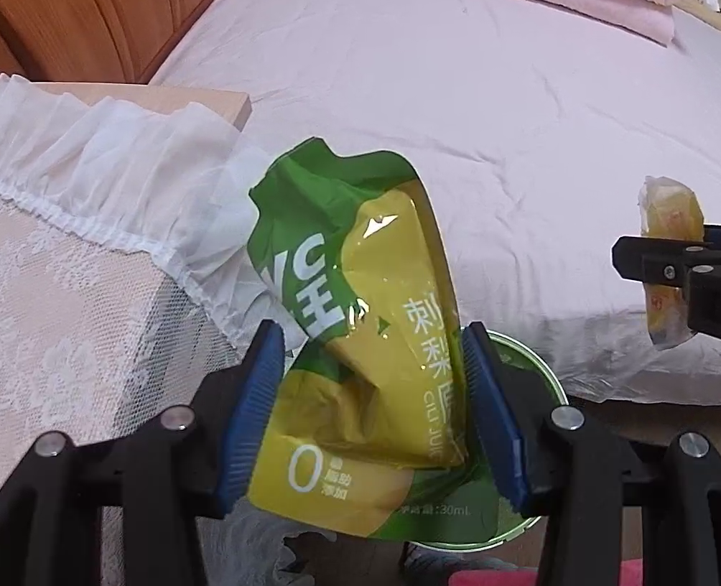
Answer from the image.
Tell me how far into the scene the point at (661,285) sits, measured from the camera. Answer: about 5.5 inches
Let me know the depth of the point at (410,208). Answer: about 4.5 inches
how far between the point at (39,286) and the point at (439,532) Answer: about 9.4 inches
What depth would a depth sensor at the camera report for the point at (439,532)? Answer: about 4.3 inches
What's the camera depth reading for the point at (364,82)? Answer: about 28.3 inches
